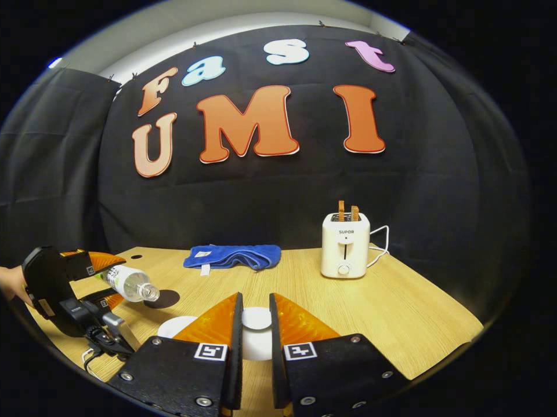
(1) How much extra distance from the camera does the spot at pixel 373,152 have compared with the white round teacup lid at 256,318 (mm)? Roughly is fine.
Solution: Approximately 414 millimeters
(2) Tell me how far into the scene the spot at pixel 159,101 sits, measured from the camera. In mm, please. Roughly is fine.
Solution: Approximately 639 millimeters
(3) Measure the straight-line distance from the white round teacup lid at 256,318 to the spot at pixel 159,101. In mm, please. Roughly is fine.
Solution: Approximately 1055 millimeters
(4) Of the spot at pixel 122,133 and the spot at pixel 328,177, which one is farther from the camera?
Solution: The spot at pixel 122,133
